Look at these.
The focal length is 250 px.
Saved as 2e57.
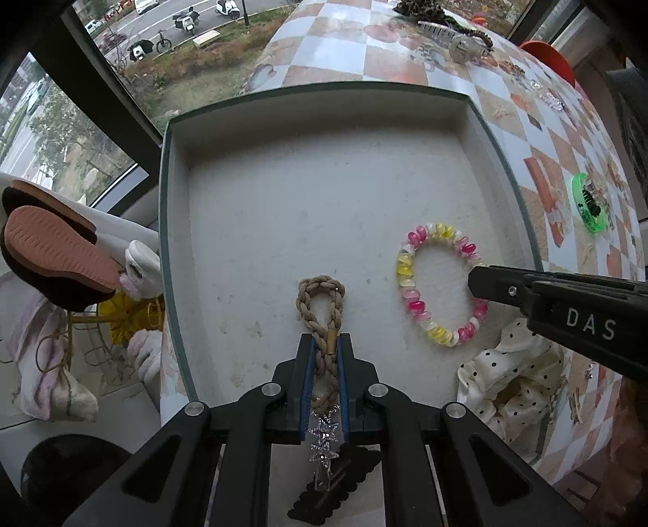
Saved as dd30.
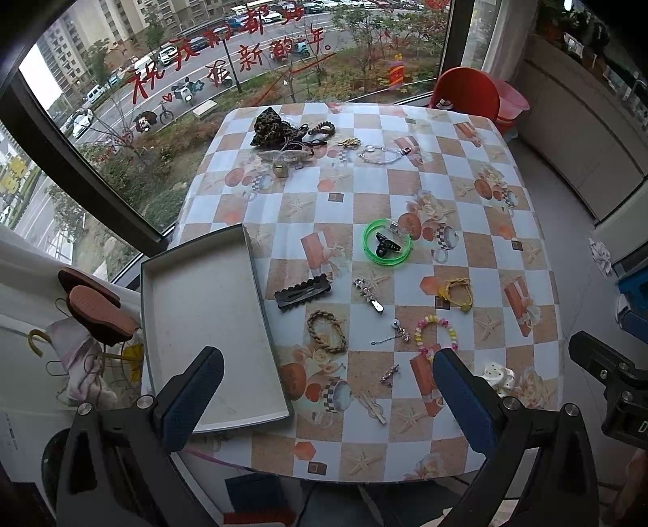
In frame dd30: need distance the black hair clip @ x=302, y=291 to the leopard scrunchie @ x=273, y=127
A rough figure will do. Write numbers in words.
thirty-six centimetres
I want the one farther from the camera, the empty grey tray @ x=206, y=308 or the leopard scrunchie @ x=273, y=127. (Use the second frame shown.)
the leopard scrunchie
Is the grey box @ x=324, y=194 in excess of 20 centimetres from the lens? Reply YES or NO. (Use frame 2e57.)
NO
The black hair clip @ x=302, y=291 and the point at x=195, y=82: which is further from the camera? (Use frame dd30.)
the point at x=195, y=82
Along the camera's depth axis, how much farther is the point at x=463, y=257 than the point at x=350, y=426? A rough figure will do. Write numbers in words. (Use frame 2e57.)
eight centimetres
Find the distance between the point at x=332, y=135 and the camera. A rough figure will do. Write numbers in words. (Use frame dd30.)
forty-eight centimetres
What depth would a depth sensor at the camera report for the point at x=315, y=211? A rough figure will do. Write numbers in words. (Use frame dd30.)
forty-one centimetres
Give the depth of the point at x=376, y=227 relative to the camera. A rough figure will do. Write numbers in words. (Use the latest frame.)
thirty-nine centimetres
